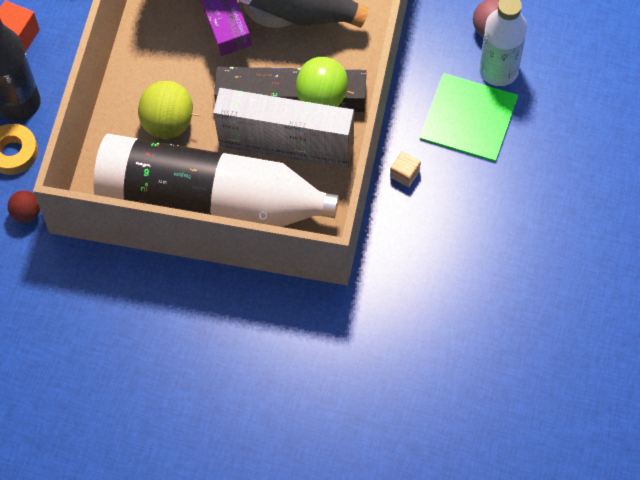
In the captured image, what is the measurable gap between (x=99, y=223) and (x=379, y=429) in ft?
1.451

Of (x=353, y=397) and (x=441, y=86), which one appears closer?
(x=353, y=397)

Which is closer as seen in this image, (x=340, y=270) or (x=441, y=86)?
(x=340, y=270)

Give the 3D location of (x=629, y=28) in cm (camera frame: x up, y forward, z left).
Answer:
(29.6, 214.5, -43.3)

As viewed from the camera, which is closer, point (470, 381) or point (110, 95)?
point (470, 381)

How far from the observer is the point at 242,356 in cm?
194.1

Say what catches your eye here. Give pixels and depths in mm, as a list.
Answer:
- bottle (503, 43): 2012 mm

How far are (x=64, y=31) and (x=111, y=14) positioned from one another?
0.302ft

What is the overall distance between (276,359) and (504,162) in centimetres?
41.2

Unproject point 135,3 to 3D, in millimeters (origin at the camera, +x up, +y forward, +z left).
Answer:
(335, 2172, 261)

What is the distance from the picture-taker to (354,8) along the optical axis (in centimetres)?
209.4

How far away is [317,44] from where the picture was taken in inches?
84.17

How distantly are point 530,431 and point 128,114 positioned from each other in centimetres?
69.1

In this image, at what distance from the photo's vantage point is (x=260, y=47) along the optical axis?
2.137m

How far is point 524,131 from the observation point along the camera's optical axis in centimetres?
207.6

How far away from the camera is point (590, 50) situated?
6.990 ft

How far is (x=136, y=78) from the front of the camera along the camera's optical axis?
2118mm

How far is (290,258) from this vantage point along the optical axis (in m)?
1.940
